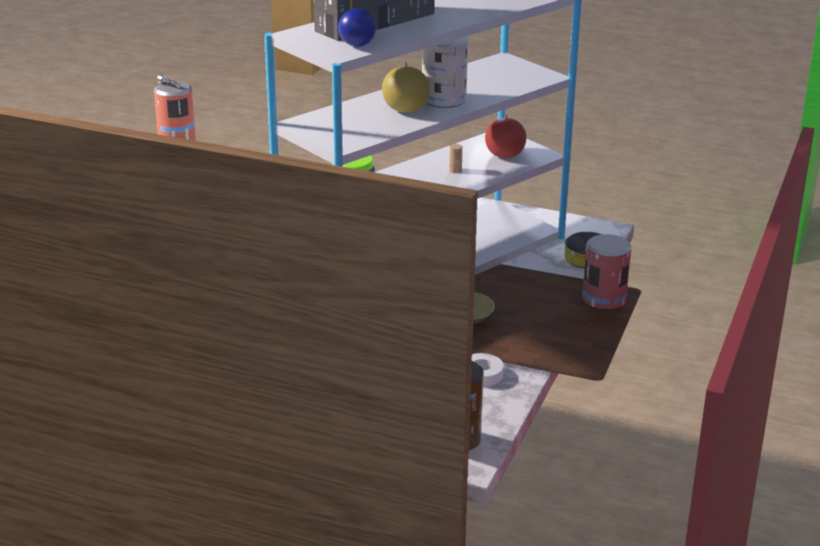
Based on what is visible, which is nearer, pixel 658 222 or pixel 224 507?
pixel 224 507

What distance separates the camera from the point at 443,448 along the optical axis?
168.8 cm

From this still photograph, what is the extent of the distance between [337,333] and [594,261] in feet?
2.344

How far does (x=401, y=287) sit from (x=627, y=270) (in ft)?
2.516

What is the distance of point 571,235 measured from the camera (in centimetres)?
245.3

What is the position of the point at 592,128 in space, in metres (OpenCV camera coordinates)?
(0.637, -0.506, 4.771)

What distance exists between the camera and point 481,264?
7.870 ft

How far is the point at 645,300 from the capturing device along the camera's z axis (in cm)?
373.3

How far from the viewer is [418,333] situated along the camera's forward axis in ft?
5.319

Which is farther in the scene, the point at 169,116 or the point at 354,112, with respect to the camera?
the point at 169,116

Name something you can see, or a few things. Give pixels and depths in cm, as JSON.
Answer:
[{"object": "can", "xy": [447, 72], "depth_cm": 221.0}]

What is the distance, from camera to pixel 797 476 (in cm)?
305.7

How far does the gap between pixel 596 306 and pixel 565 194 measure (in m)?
0.271

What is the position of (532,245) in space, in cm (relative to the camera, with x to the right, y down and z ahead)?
(22.2, -5.0, 247.3)

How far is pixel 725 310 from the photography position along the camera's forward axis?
3.692 metres

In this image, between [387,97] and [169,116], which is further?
[169,116]

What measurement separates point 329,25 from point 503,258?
22.57 inches

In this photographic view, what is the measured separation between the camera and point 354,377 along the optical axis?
5.542ft
